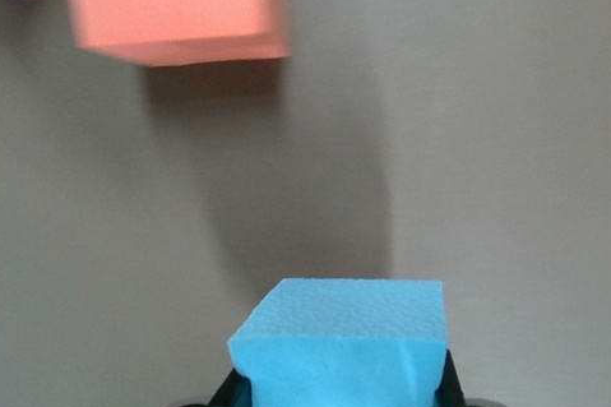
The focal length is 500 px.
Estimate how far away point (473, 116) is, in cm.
22.8
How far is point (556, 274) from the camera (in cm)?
24.1
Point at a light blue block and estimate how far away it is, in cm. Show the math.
Location: (341, 357)
Endpoints: (253, 392), (434, 392)
Size in the image = 434 - 253 = 181 px
True size ≈ 5.0 cm
Depth = focal length * true size / size in the image = 500 * 5.0 / 181 = 13.8 cm
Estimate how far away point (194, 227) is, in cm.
22.8
